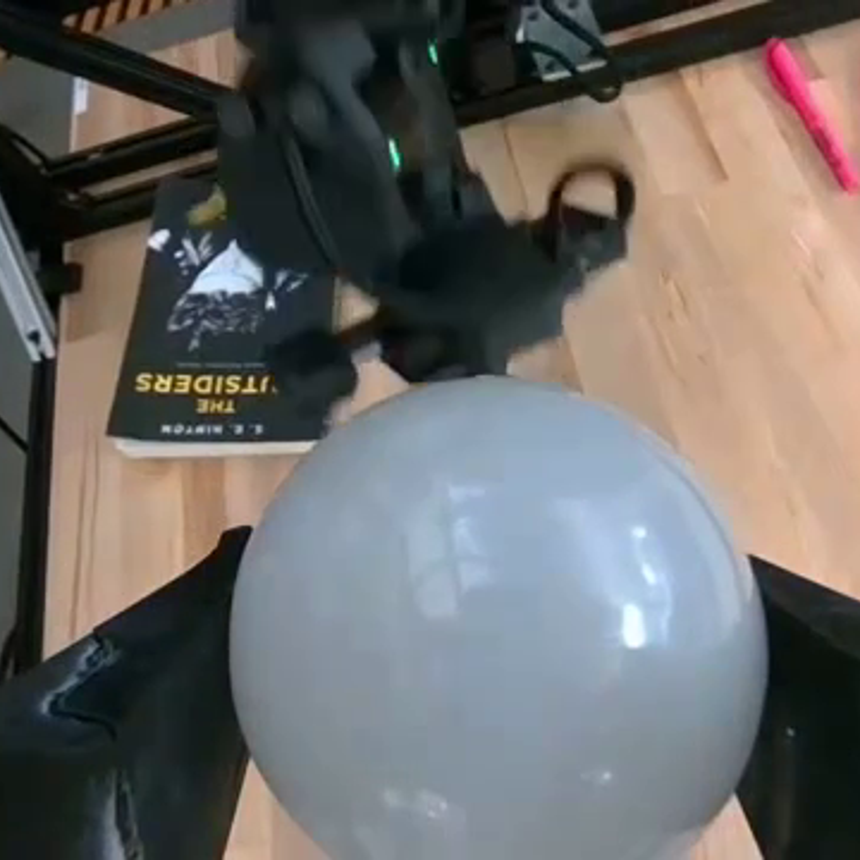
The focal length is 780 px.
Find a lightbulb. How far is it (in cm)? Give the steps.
Position in the image: (498, 636)
Opposite edges: (232, 618), (760, 618)
Size in the image = 760 - 232 = 528 px
Physical size ≈ 5.5 cm
Distance from the camera = focal length · physical size / size in the image = 780 · 5.5 / 528 = 8.1 cm
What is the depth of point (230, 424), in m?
0.49
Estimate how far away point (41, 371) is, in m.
0.57
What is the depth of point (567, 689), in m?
0.07
